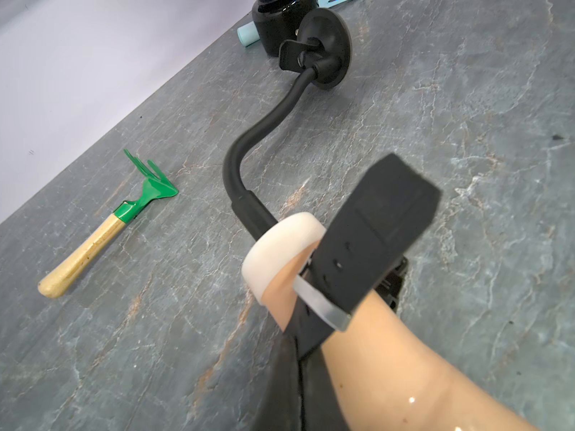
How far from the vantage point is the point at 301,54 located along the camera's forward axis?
0.238 m

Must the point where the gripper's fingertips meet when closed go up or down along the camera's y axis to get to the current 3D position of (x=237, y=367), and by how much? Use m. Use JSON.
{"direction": "down", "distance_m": 0.044}

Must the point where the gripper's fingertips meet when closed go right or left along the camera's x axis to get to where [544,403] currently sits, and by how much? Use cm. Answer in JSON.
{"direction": "right", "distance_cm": 11.1}

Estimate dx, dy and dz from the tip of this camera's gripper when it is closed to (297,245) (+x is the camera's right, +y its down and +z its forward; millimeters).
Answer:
(2, -38, 2)

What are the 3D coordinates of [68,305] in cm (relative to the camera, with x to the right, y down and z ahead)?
(-22.3, 8.5, 25.2)

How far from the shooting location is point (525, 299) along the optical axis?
0.123 metres

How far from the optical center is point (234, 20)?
503mm

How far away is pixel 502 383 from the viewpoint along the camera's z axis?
0.112m

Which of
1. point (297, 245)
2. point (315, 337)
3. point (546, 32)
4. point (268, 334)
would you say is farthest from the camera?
point (546, 32)

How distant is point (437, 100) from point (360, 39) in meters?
0.147

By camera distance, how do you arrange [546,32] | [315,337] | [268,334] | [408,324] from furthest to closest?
[546,32] → [268,334] → [408,324] → [315,337]

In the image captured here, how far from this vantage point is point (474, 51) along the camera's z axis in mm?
218

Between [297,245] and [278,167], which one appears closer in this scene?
[297,245]

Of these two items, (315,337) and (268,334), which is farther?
(268,334)

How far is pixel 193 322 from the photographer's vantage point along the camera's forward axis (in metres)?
0.189

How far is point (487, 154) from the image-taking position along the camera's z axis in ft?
0.549

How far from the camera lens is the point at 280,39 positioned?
0.328 metres

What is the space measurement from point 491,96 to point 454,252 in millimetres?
134

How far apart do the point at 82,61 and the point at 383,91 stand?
18.91 inches

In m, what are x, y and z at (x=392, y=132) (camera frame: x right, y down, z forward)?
(0.092, -0.068, 0.207)

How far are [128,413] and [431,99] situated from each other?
32.9 cm

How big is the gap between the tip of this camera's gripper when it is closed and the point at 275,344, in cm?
7.0

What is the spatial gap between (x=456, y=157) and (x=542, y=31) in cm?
14.8

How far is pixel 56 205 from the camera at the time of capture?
14.65 inches

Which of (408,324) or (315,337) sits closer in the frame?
(315,337)

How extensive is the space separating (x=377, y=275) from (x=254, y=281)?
5.7 centimetres

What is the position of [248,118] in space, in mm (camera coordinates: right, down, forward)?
(-47, -112, 298)
